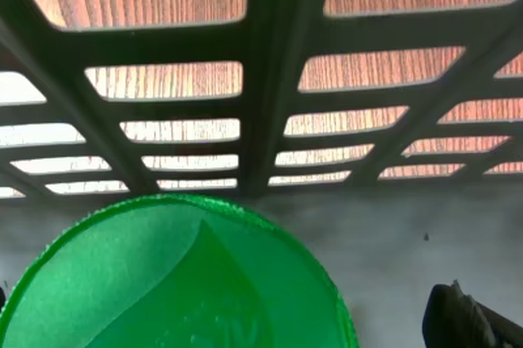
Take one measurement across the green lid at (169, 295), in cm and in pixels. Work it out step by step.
Actual size ≈ 5.8 cm
Opposite edges: (11, 295), (337, 295)
Size in pixels = 337 - 11 = 326 px
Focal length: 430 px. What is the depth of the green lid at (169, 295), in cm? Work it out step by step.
Distance = focal length × actual size / size in pixels = 430 × 5.8 / 326 = 7.7 cm
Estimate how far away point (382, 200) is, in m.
0.157
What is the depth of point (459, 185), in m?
0.152
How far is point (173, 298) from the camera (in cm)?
7.5
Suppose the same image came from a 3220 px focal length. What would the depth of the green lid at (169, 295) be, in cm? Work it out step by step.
Distance = focal length × actual size / size in pixels = 3220 × 5.8 / 326 = 57.3 cm
